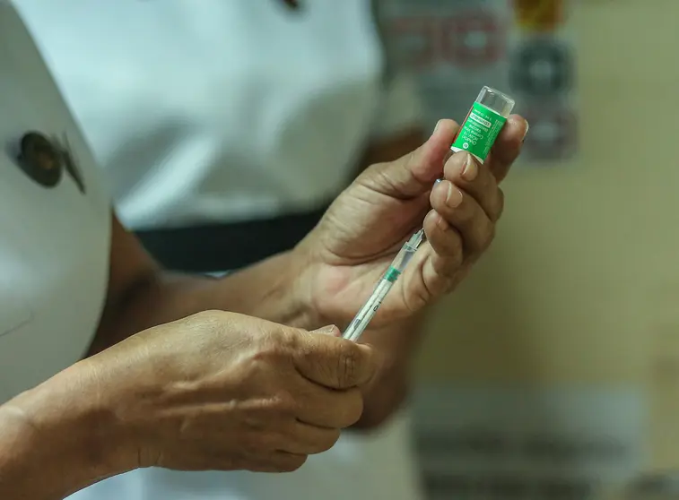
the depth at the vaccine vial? Estimated at 50.2 cm.
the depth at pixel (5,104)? Estimated at 54.3 cm.
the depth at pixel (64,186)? Estimated at 56.3 cm.
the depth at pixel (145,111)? Estimated at 72.4 cm.
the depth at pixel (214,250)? Estimated at 73.1 cm.
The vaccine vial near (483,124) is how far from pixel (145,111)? Roughly 29.0 cm.
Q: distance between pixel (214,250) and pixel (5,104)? I get 21.5 cm.
